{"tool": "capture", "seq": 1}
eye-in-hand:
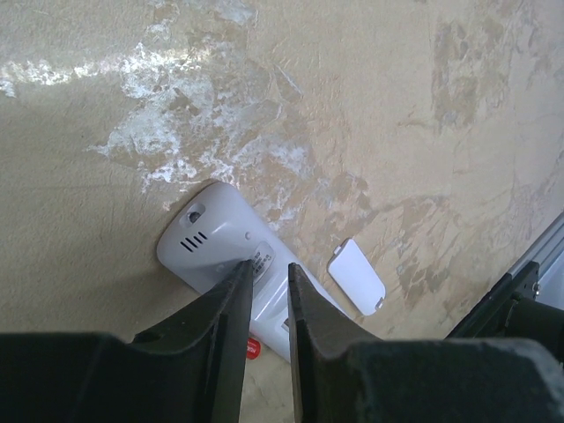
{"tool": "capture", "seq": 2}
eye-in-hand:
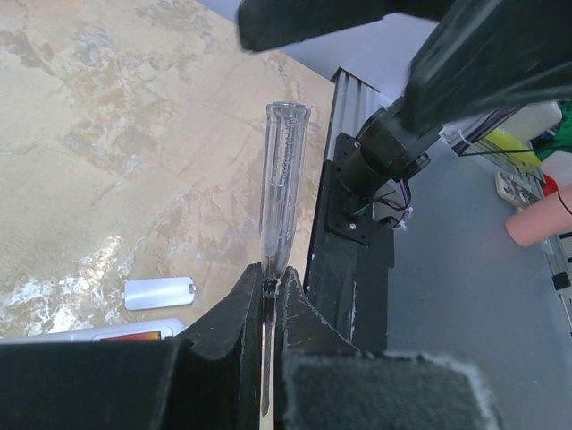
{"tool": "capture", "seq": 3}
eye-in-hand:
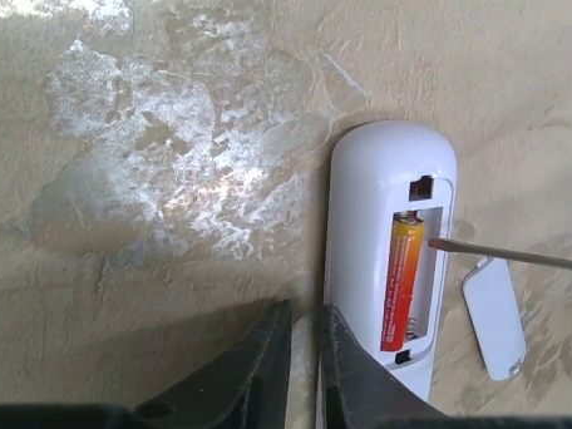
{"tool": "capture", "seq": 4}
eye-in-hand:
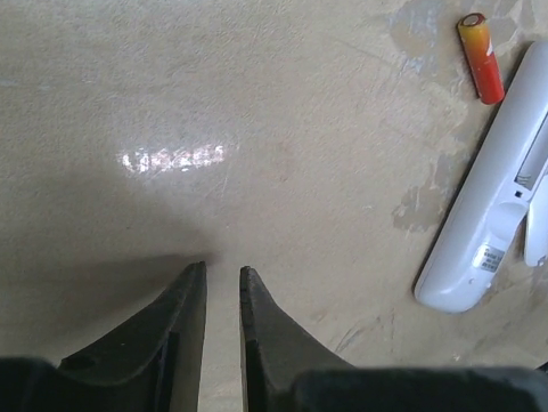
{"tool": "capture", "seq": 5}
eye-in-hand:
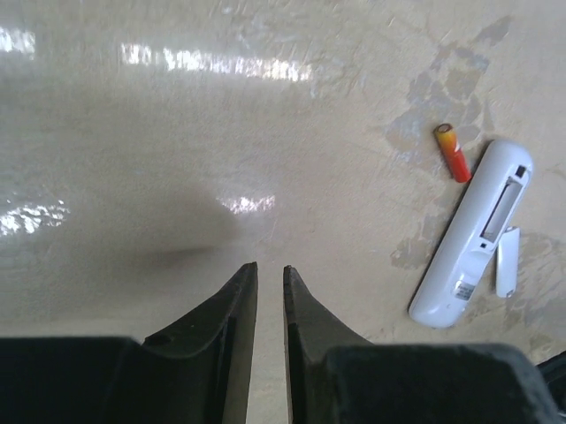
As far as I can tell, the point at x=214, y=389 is 5.8 cm from the camera.
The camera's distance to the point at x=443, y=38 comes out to 19.5 cm.
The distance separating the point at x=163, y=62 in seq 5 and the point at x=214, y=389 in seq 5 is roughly 12.5 cm.
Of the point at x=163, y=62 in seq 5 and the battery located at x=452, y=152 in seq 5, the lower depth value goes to the point at x=163, y=62 in seq 5.
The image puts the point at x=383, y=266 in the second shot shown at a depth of 46.7 cm.
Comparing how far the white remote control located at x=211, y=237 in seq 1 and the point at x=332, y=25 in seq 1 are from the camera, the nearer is the white remote control located at x=211, y=237 in seq 1.
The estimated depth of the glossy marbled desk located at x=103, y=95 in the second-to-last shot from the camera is 11.9 cm.
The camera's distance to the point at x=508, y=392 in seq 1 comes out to 3.0 cm.
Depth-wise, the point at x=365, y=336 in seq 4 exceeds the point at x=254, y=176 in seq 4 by 7.2 cm.
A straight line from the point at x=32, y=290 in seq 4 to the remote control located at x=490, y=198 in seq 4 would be 20.0 cm long.
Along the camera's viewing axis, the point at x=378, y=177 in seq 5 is 20.4 cm out.
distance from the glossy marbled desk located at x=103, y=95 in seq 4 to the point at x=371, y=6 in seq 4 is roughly 10.1 cm
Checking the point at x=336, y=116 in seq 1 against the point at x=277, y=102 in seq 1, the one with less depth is the point at x=277, y=102 in seq 1.
